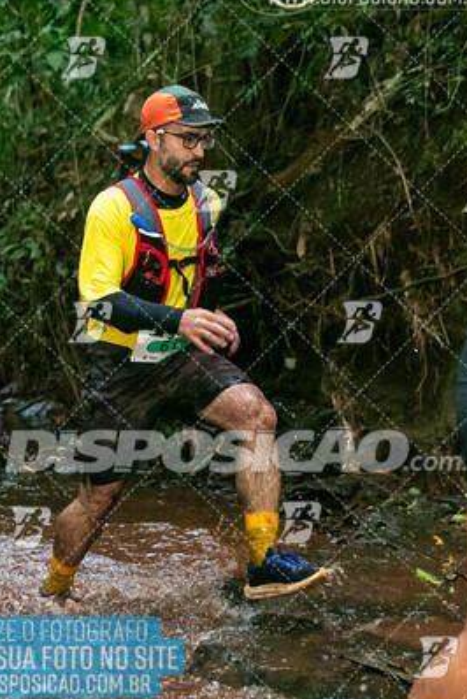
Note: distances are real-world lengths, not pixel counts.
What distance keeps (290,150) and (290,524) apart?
2694 mm

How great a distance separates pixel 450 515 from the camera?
5.62m

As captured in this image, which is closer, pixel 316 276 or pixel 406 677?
pixel 406 677

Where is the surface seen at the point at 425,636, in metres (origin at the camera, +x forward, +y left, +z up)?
(4.03, -0.79, -1.18)

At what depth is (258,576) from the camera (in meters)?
4.14

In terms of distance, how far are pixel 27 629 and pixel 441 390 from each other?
10.4ft

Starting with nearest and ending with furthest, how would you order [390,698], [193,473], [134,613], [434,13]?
[390,698], [134,613], [434,13], [193,473]

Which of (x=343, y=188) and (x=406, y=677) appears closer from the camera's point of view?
(x=406, y=677)

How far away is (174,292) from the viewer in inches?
165

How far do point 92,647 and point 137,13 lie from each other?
5006mm

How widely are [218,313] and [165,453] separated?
362 centimetres

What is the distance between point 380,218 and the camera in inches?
250

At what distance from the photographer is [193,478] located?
23.1 feet

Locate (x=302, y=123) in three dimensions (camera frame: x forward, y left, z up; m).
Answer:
(6.85, -0.48, 1.58)

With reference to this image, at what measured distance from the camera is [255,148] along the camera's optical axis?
7.07 meters

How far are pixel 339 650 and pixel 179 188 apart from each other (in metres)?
2.04

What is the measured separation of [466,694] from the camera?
7.72 ft

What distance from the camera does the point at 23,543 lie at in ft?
18.1

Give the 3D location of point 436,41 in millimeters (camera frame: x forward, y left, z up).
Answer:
(6071, -1251, 1902)

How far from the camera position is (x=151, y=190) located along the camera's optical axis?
4.16 meters

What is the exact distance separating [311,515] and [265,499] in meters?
1.84

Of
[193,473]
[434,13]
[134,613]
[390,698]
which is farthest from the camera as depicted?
[193,473]
